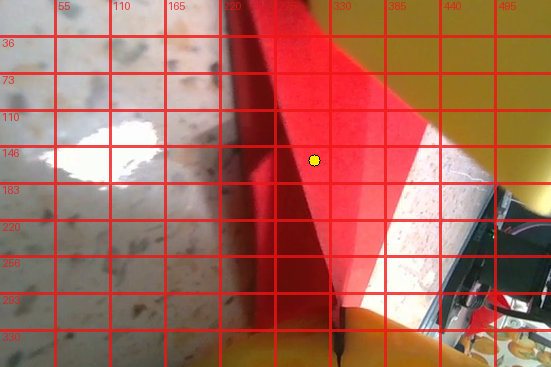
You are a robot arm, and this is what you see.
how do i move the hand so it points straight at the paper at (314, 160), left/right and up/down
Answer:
0.2 inches to the left, 1.7 inches up
